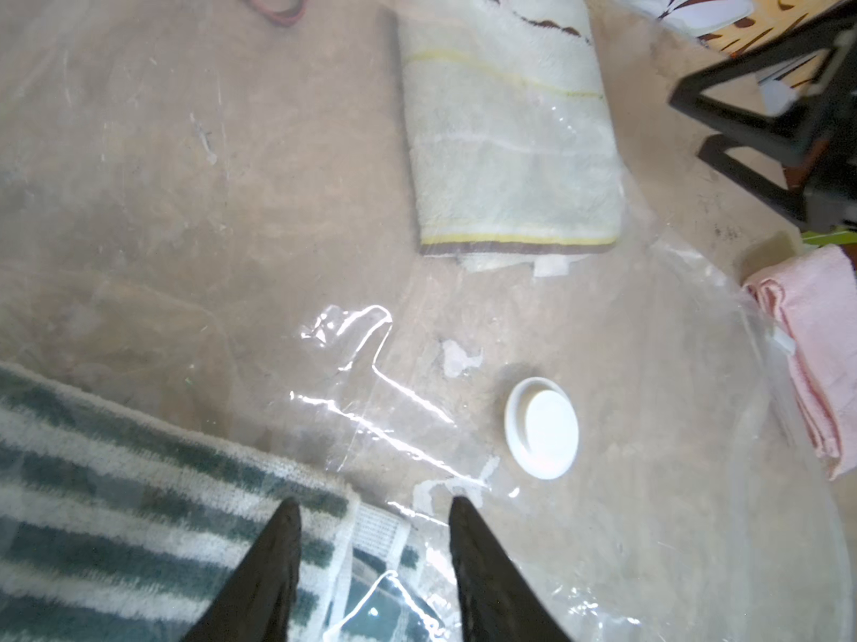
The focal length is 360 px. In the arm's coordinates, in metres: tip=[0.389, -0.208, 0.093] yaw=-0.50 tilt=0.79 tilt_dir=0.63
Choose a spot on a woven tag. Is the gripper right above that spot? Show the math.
Woven tag: pixel (373, 527)
Going straight down, the gripper lands at: (321, 477)
Offset right in the image ≈ 0.026 m
Offset up in the image ≈ -0.022 m
Image right, in the arm's axes = (cos(yaw), sin(yaw)) = (cos(-0.50), sin(-0.50)) = (0.878, -0.479)
Image up, in the arm's axes = (-sin(yaw), cos(yaw)) = (0.479, 0.878)
Move = offset right · image right + offset up · image up = 0.026 · (0.878, -0.479) + (-0.022) · (0.479, 0.878) = (0.012, -0.032) m
Target = tip + move = (0.389, -0.208) + (0.012, -0.032) = (0.401, -0.240) m
Distance to move = √(0.012² + (-0.032)²) = 0.034 m
Lined up (within 0.02 m)? 0.034 ≥ 0.02, so no
